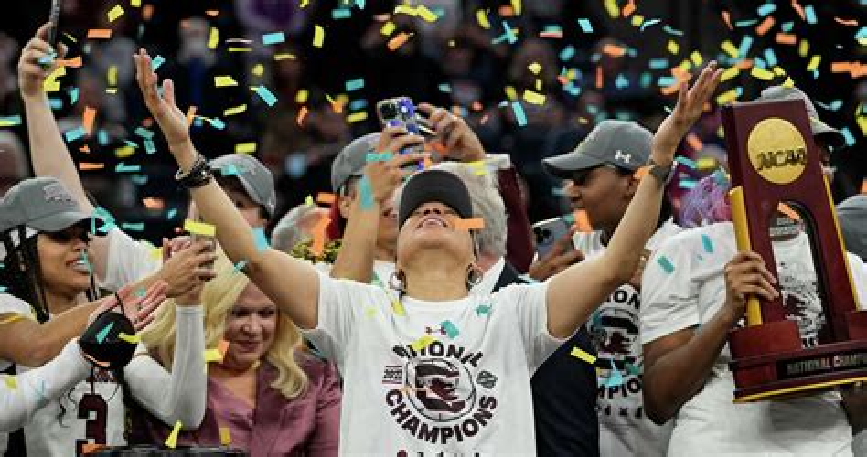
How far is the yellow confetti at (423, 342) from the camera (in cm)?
1092.4
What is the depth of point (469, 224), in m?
11.609
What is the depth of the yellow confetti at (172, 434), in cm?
1213.9
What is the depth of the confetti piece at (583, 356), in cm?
1218.6
